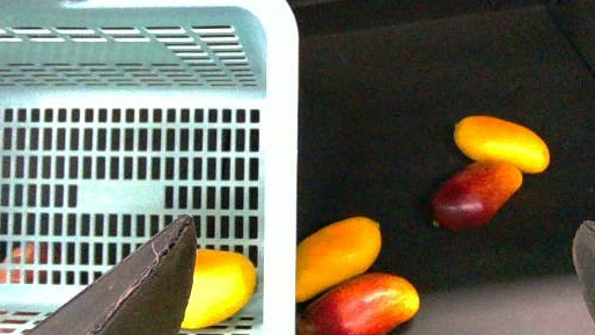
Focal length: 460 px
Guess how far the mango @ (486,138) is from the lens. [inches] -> Roughly 22.7 inches
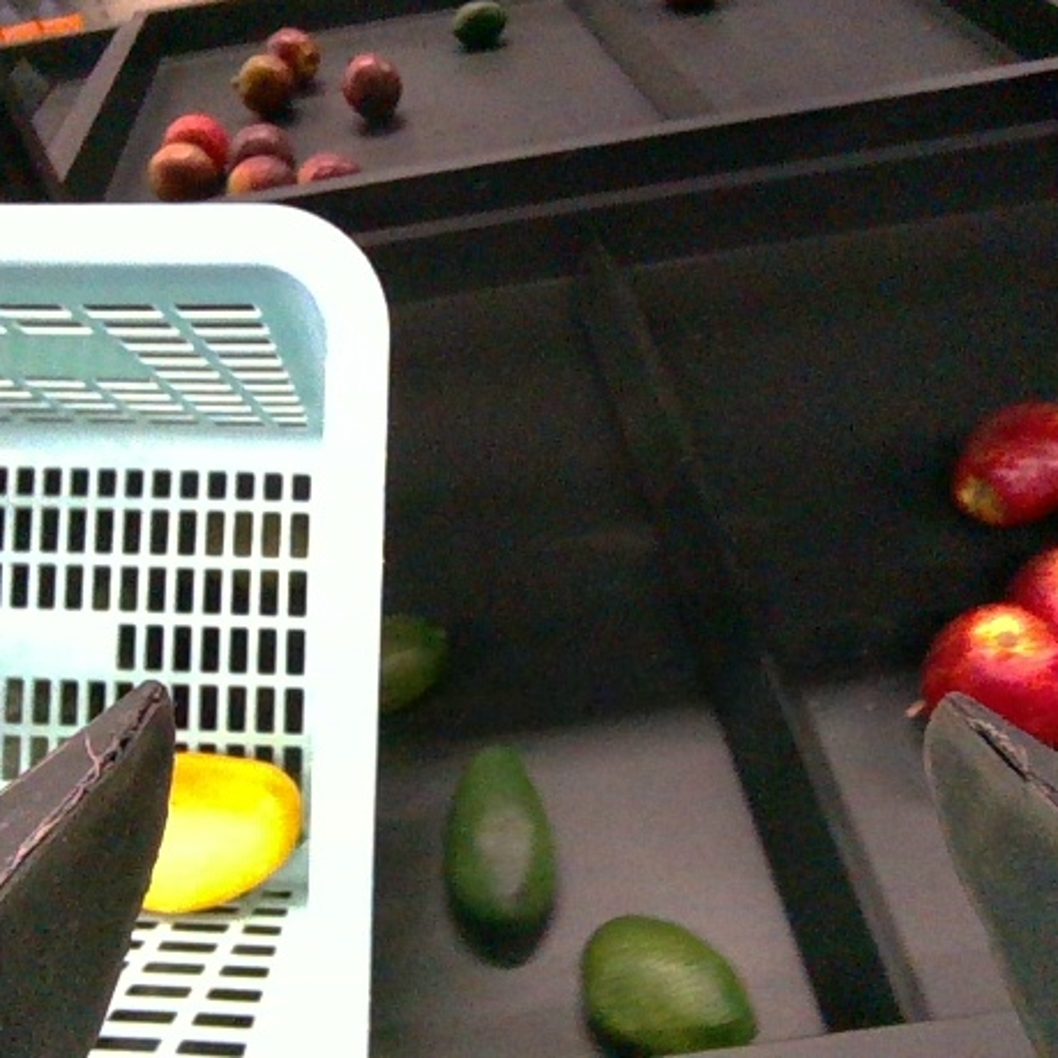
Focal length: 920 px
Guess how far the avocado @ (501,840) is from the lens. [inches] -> Roughly 18.5 inches
